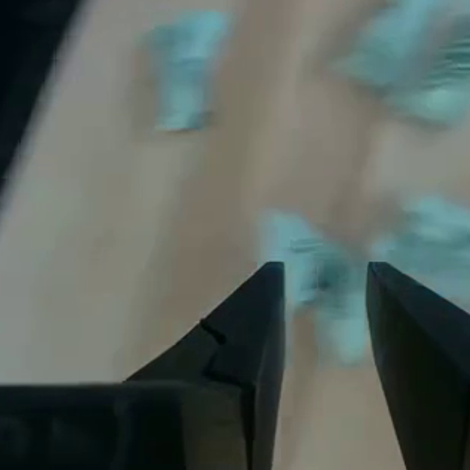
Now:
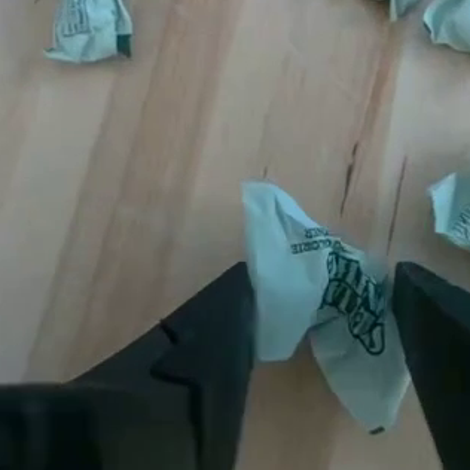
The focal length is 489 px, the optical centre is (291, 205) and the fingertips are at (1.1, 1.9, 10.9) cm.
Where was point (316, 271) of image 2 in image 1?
[310, 264]
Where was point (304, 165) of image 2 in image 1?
[314, 196]
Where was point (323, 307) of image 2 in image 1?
[316, 288]
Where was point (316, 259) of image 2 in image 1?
[310, 257]
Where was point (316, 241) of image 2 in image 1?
[315, 246]
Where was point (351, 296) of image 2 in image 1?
[333, 281]
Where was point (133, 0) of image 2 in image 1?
[211, 89]
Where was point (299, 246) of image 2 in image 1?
[303, 248]
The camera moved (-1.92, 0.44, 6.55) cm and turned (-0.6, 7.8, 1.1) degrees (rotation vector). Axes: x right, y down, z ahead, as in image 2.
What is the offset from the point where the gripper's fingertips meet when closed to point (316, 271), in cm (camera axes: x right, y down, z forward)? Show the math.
Match in image 1: (310, 264)
Lens distortion: small
With the camera's turn undone = (310, 264) rotated by (0.6, -7.8, -1.1) degrees = (244, 259)
Disparity in x = 244 - 316 = -72 px
Pixels from centre = 244 - 291 = -47 px
Depth = (focal length * move right - pixels from centre * move ahead) / disparity = (489 * (-1.92) - (-47) * 6.55) / (-72) = (-938.88 - (-307.85)) / (-72) = -631.03 / (-72) = 8.8 cm
Right of the camera = (x - centre x) * depth / focal length = (316 - 291) * 8.8 / 489 = 0.4 cm
Down from the camera = (y - centre y) * depth / focal length = (271 - 205) * 8.8 / 489 = 1.2 cm
From the fingertips = (right, down, depth) - fingertips = (0.4, 1.2, 8.8) - (1.1, 1.9, 10.9) = (-0.7, -0.7, -2.1) cm
Between the fingers? maybe
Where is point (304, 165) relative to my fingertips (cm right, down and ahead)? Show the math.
Match in image 1: (314, 196)
Lens distortion: small
With the camera's turn undone = (314, 196) rotated by (0.6, -7.8, -1.1) degrees = (247, 191)
Disparity in x = 247 - 304 = -57 px
Pixels from centre = 247 - 291 = -44 px
Depth = (focal length * move right - pixels from centre * move ahead) / disparity = (489 * (-1.92) - (-44) * 6.55) / (-57) = (-938.88 - (-288.2)) / (-57) = -650.68 / (-57) = 11.4 cm
Right of the camera = (x - centre x) * depth / focal length = (304 - 291) * 11.4 / 489 = 0.3 cm
Down from the camera = (y - centre y) * depth / focal length = (165 - 205) * 11.4 / 489 = -0.9 cm
From the fingertips = (right, down, depth) - fingertips = (0.3, -0.9, 11.4) - (1.1, 1.9, 10.9) = (-0.8, -2.8, 0.5) cm
Between the fingers? no
